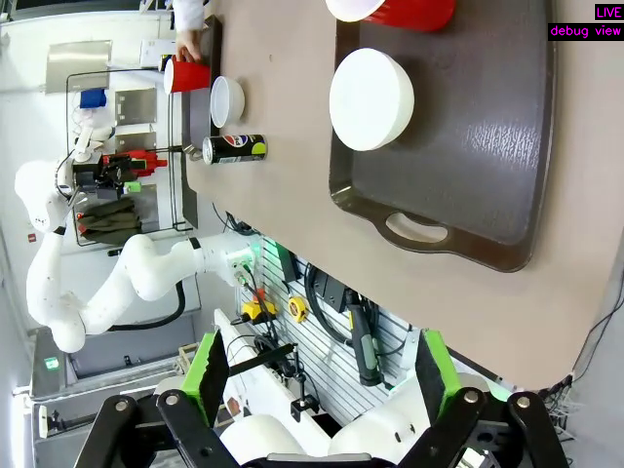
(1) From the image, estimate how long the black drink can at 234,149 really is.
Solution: 12.3 cm
